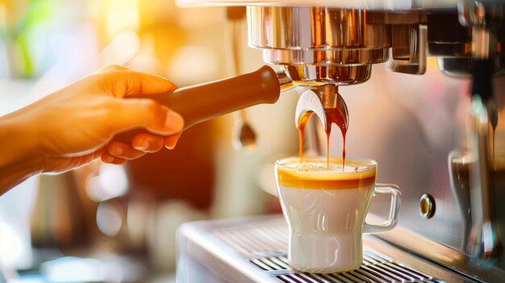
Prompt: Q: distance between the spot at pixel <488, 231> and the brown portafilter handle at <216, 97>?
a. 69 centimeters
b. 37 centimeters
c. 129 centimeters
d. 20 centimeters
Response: d

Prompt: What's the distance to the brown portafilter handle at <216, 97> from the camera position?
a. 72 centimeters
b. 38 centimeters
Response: a

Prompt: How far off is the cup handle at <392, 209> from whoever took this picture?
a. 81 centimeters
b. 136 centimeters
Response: a

